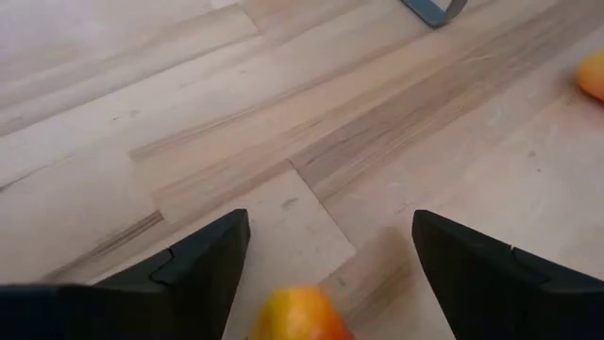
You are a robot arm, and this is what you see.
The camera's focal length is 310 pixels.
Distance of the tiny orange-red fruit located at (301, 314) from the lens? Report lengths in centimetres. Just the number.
9.6
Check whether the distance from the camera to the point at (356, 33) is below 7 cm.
no
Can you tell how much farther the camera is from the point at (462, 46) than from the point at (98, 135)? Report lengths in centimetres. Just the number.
4.3
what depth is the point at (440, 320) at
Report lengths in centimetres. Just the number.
10.6
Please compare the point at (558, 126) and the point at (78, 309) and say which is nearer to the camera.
point at (78, 309)
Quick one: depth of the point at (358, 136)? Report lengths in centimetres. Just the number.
13.4
